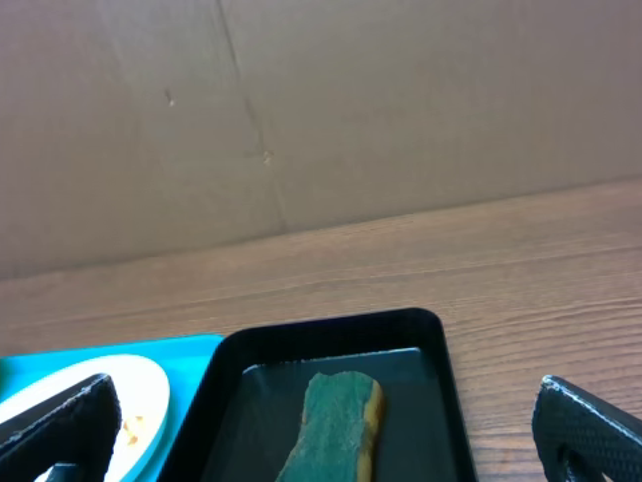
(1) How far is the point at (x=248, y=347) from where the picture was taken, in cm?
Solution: About 37.8 centimetres.
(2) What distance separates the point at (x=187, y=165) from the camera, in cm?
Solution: About 61.9 centimetres.
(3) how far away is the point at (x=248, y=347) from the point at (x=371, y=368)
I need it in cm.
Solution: About 10.8 centimetres.
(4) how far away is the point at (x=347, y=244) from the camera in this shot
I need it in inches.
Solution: About 22.9 inches.
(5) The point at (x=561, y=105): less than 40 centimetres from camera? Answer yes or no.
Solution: No.
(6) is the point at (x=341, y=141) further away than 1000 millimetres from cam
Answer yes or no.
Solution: No.
